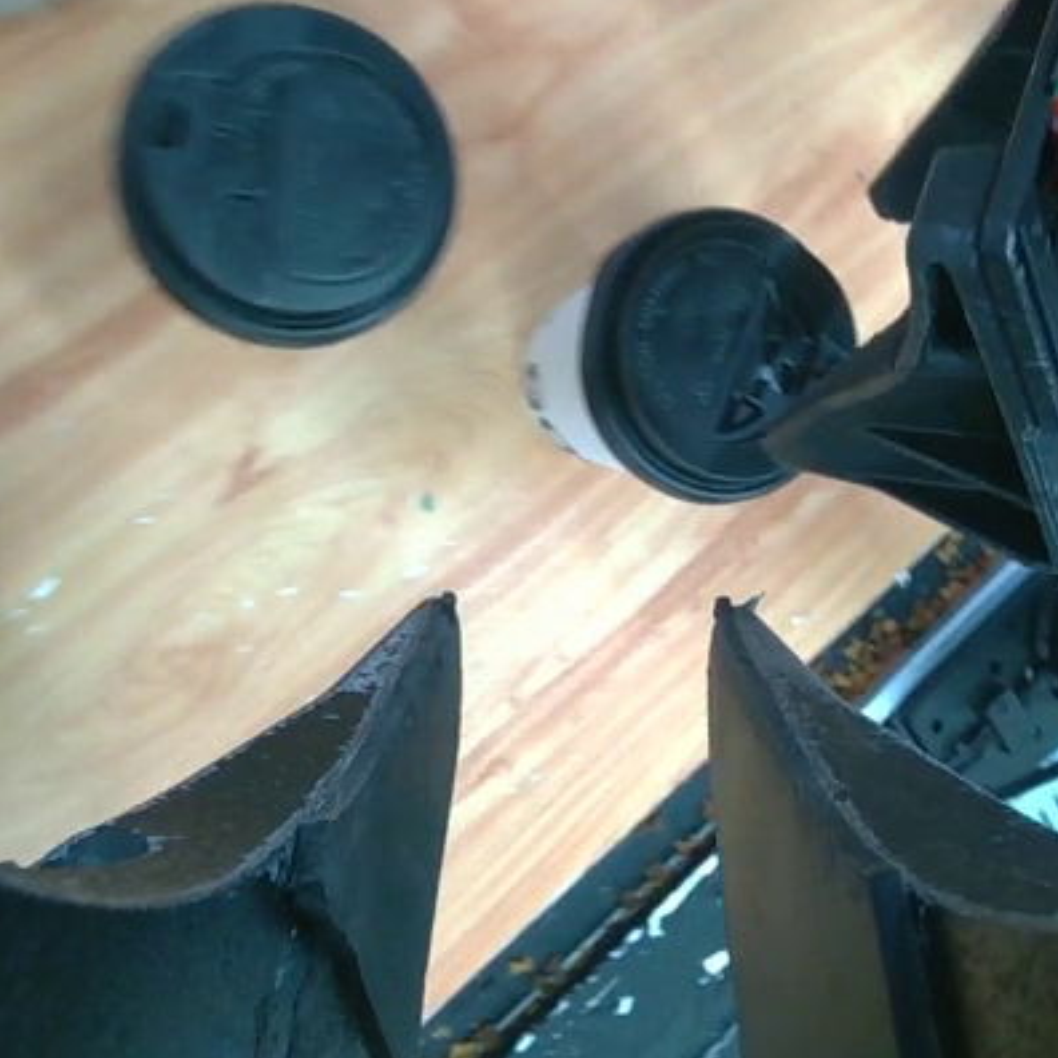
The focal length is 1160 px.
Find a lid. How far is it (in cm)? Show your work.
Position in the image: (287, 166)
Opposite edges: (287, 6), (287, 345)
Size in the image = 345 - 6 = 339 px
Real size ≈ 8.6 cm
Depth = focal length * real size / size in the image = 1160 * 8.6 / 339 = 29.4 cm
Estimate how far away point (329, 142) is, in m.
0.300
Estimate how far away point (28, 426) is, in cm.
38.1
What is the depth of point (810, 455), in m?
0.279
